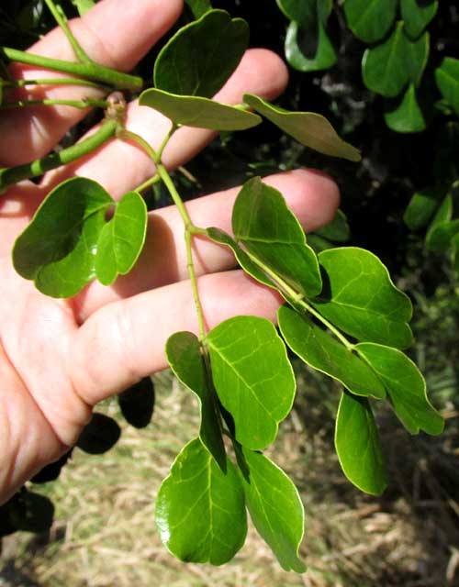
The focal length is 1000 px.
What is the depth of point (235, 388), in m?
0.30
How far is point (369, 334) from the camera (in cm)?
31.9
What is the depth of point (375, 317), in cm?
31.8
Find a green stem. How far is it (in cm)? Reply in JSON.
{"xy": [299, 300], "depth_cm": 31.6}
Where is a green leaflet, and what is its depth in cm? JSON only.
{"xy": [199, 385], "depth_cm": 29.7}
